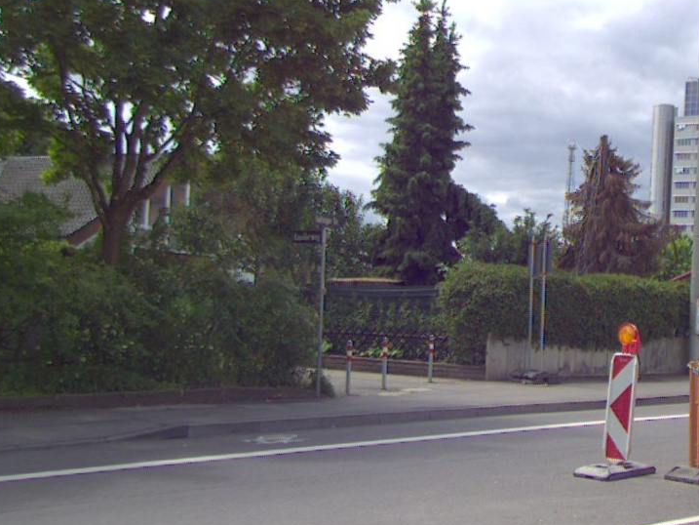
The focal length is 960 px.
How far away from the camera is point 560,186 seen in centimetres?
2693

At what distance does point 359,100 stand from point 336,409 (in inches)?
187

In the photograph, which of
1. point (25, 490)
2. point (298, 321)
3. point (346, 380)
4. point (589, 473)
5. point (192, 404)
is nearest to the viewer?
point (25, 490)

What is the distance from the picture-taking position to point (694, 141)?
23.3 meters

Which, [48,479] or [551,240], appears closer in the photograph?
[48,479]

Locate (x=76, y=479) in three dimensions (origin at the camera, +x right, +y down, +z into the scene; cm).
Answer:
(-232, 180, 859)

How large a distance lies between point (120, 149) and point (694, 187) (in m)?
14.2

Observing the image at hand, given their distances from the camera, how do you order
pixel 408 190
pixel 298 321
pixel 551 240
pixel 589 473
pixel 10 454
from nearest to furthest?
pixel 589 473 → pixel 10 454 → pixel 298 321 → pixel 551 240 → pixel 408 190

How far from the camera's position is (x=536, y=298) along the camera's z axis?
20523mm

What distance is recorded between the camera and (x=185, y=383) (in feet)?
48.5

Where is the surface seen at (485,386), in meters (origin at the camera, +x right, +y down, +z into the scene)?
(2.51, 2.18, 17.31)

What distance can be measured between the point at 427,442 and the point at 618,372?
258 centimetres

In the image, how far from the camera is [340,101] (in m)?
15.1

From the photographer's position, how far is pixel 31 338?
16.8m

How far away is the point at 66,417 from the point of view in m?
12.2

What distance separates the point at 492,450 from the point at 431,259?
1554 cm

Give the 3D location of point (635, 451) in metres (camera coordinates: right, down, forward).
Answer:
(3.14, 1.98, 10.17)

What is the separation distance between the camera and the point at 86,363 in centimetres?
1511

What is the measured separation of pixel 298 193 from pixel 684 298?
10049 mm

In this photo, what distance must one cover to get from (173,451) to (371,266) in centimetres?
1659

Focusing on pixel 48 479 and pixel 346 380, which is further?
pixel 346 380

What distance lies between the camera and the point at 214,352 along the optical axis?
15.4 meters

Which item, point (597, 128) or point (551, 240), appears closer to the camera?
point (551, 240)
